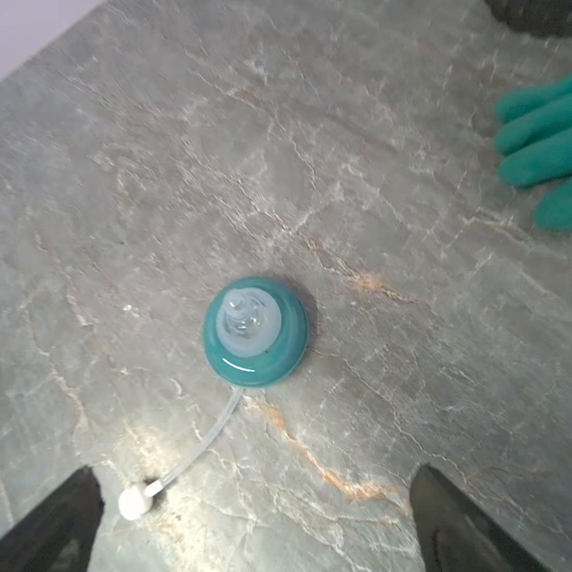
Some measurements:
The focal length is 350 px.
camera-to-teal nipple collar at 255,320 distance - 202 mm
